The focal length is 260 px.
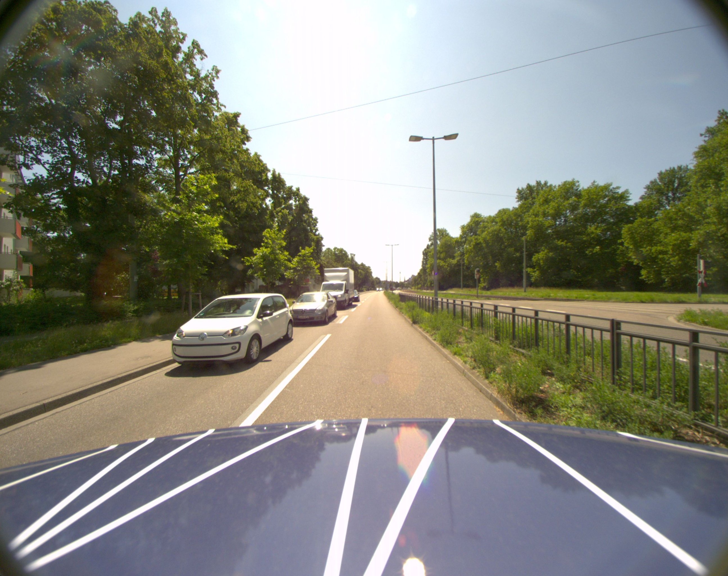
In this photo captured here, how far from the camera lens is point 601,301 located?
22.3 meters

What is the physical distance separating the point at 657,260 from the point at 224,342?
50.0m

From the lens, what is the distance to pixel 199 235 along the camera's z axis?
33.6 feet

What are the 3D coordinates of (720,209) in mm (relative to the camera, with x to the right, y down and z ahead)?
(38683, -8790, 27869)

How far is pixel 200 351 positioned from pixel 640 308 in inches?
935

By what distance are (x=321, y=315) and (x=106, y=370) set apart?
6.69 m

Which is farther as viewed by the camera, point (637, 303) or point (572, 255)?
point (572, 255)

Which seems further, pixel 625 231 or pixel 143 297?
pixel 625 231

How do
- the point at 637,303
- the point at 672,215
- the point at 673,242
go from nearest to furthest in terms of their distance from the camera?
1. the point at 637,303
2. the point at 673,242
3. the point at 672,215

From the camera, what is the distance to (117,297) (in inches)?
569

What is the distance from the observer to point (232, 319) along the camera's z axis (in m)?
7.01

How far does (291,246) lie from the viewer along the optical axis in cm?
3775

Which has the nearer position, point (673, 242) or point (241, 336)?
point (241, 336)

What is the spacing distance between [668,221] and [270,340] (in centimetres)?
5184

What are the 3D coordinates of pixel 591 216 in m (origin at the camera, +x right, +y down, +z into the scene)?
(44.24, -14.59, 50.09)

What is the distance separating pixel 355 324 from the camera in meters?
11.5

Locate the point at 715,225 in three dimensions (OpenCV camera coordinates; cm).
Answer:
(3877, -722, 2833)

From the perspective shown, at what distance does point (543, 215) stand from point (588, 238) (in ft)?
35.6

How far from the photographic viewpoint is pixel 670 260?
38.5 meters

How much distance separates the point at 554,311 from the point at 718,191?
36.5m

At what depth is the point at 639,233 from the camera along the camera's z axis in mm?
36004

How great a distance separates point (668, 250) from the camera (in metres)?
33.0

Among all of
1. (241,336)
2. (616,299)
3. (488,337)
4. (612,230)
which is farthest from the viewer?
(612,230)
